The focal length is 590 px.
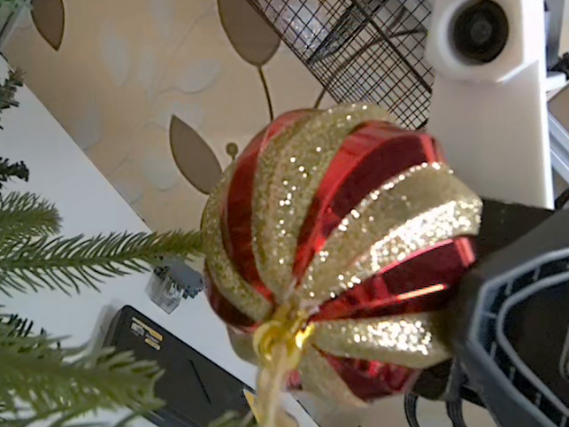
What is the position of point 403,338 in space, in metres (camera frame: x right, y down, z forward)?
(0.030, 0.030, 0.160)

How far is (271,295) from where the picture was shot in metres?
0.151

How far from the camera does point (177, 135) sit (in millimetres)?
778

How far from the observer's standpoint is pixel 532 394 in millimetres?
186

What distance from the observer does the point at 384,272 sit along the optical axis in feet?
0.501

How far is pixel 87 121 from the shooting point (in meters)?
0.806

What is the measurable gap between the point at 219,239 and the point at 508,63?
5.48 inches

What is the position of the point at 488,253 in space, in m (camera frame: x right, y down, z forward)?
(0.055, 0.010, 0.171)

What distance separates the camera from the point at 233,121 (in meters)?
0.750

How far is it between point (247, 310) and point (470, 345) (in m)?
0.059

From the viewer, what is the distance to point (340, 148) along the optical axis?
157 mm

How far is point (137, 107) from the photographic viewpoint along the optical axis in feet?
2.562

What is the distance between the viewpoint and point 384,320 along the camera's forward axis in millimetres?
157

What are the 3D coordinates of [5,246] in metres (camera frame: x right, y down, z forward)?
(-0.110, 0.012, 0.223)

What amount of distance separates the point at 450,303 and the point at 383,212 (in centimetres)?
3.3

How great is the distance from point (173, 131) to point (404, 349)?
65.7 centimetres
